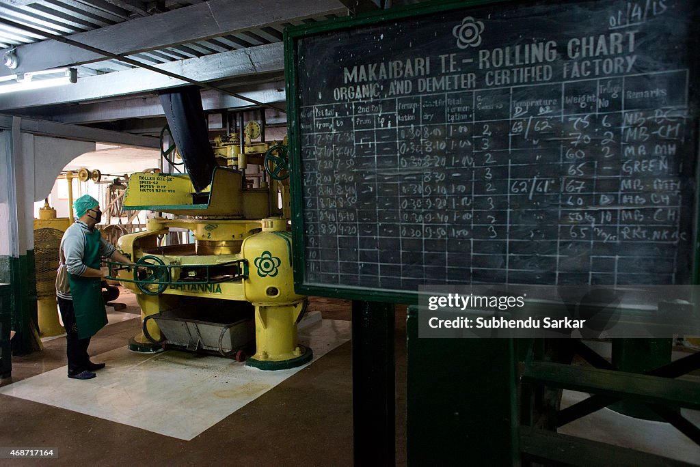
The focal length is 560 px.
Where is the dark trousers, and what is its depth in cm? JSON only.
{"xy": [73, 340], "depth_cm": 488.8}
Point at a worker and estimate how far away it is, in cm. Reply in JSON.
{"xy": [84, 285], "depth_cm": 482.5}
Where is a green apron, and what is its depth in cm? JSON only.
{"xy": [89, 292], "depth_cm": 485.4}
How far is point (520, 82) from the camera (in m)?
2.17
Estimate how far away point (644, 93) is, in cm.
206.8
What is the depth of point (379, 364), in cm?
249.0
